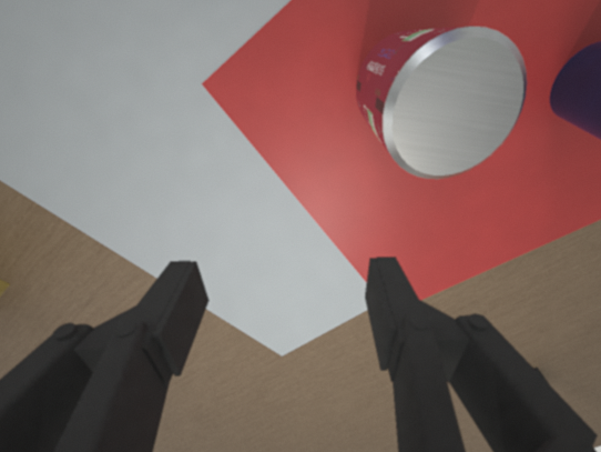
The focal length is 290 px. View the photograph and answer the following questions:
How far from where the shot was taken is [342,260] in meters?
0.342

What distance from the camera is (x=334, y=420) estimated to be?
2.346m

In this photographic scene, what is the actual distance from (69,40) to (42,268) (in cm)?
167.9

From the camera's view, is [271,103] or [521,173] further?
[521,173]

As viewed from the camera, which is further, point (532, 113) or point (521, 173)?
point (521, 173)

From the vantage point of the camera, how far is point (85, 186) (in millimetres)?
298

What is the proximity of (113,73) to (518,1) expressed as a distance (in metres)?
0.312

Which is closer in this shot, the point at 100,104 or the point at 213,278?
the point at 100,104

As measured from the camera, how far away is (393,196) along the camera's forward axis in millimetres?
294

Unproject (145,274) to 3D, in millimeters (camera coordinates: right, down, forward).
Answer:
(-768, 252, 1488)

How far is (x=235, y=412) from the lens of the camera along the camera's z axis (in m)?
2.271

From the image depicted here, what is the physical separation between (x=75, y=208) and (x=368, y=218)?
0.305 metres

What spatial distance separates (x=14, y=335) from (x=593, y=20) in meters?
2.571

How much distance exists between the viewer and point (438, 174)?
165 millimetres

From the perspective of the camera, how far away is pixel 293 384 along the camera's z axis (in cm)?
204.2

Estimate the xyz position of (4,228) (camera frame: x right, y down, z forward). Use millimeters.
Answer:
(-1291, 16, 1354)

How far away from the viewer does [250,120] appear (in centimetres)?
25.9

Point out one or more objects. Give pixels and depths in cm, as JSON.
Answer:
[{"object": "can", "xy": [442, 97], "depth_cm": 14.3}]
